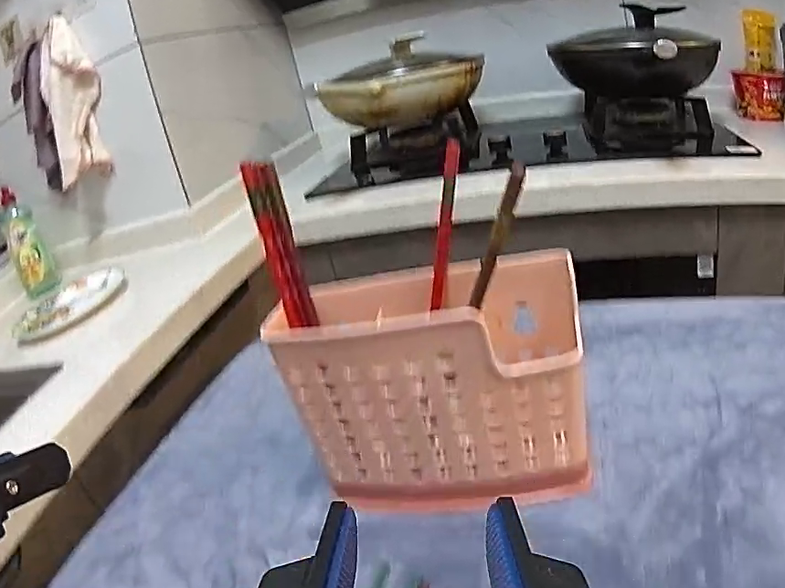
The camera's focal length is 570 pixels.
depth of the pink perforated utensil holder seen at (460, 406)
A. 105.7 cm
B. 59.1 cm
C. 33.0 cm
C.
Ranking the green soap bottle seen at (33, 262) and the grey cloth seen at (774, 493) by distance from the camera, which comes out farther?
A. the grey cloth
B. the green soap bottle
B.
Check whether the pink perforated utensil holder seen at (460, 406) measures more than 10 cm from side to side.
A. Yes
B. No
A.
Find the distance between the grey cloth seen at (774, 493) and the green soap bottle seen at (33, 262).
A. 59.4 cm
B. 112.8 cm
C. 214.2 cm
B.
